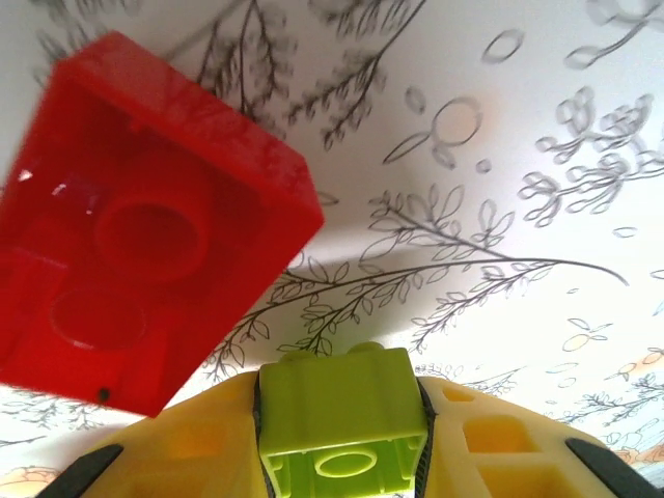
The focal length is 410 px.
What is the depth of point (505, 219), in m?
0.089
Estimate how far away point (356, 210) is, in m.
0.080
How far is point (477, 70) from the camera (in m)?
0.068
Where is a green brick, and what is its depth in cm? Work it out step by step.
Location: (344, 420)
Edges: (262, 422), (425, 418)
Apparent span = √((425 − 262)² + (422 − 418)²) = 163 px
True span ≈ 2.9 cm
Depth = focal length × true span / apparent span = 410 × 2.9 / 163 = 7.3 cm
